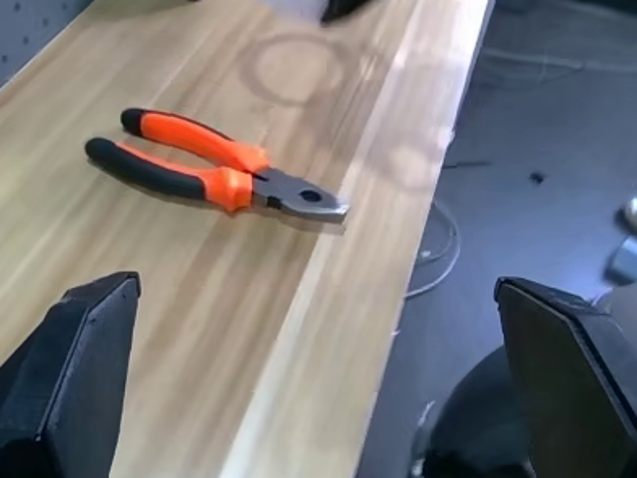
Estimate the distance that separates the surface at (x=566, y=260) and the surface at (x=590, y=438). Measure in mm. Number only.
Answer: 1143
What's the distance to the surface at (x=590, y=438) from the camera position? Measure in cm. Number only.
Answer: 9.1
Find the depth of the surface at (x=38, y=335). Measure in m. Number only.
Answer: 0.094
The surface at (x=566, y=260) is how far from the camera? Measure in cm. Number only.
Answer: 116.3
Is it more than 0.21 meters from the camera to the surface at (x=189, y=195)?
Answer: yes
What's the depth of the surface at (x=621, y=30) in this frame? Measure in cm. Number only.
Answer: 170.5
